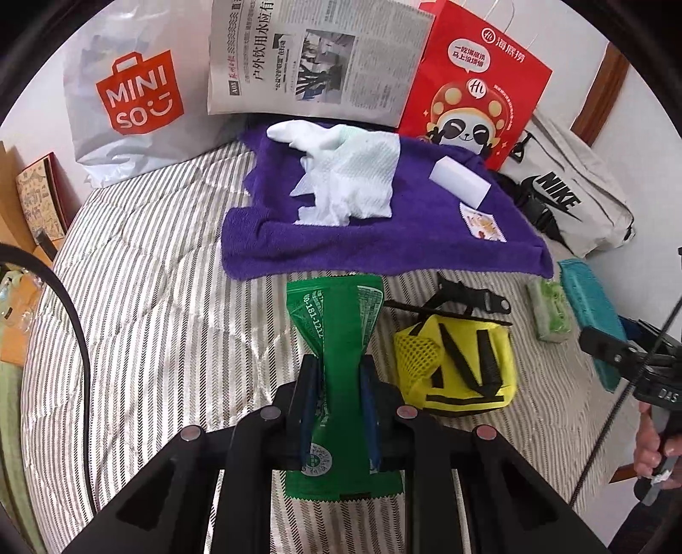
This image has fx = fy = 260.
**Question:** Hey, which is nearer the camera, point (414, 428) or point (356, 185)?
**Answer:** point (414, 428)

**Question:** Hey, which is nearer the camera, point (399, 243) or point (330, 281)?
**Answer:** point (330, 281)

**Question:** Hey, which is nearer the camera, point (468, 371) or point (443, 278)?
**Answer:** point (468, 371)

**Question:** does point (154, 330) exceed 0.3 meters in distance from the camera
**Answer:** no

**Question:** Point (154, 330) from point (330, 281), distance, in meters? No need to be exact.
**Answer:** 0.13 meters

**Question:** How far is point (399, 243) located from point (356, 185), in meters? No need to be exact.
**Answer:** 0.07 meters

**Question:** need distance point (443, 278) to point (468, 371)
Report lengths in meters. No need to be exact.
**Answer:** 0.09 meters

